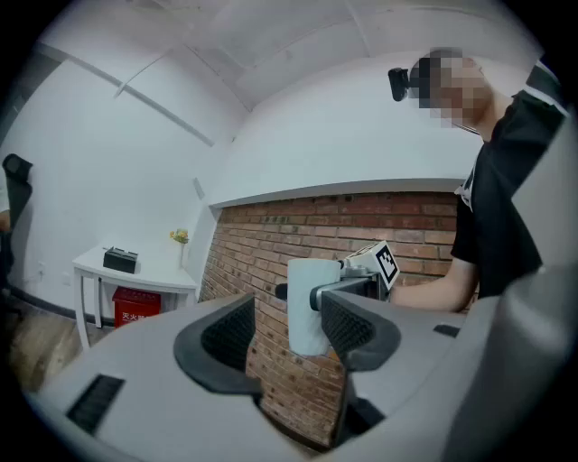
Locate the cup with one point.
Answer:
(305, 307)

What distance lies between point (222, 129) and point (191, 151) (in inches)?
18.45

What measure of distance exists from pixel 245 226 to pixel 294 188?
0.528 meters

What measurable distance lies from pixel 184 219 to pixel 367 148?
153.8 centimetres

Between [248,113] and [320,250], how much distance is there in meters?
2.094

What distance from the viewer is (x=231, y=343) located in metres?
0.061

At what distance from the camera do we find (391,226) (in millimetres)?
473

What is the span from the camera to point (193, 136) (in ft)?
3.580

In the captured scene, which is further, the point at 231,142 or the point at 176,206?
the point at 231,142

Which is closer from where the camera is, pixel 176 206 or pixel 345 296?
pixel 345 296

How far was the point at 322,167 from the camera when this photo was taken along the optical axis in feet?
1.936

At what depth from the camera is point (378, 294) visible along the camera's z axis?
0.157 metres

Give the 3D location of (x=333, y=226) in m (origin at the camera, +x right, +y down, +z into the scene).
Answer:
(0.209, -0.020, 0.614)

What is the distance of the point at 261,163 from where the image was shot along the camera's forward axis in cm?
88.8

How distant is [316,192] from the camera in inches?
25.19

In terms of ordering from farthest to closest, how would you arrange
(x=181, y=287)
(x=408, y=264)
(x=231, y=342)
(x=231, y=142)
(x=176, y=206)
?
(x=231, y=142)
(x=176, y=206)
(x=181, y=287)
(x=408, y=264)
(x=231, y=342)

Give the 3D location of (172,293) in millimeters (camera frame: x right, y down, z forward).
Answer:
(-1095, 597, 981)

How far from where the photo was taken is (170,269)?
0.896 metres
